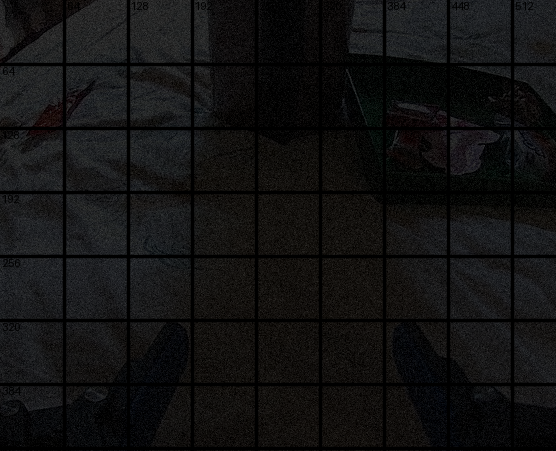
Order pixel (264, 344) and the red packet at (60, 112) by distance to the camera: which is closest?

pixel (264, 344)

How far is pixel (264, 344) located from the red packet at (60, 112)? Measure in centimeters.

38.4 cm

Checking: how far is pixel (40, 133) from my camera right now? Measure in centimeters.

31.3 cm

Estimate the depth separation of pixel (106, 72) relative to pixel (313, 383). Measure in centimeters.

25.6 cm

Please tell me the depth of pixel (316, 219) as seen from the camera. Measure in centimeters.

22.3 cm

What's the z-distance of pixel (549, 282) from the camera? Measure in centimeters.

18.1 cm

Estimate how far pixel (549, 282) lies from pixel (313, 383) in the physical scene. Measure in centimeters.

18.7 cm

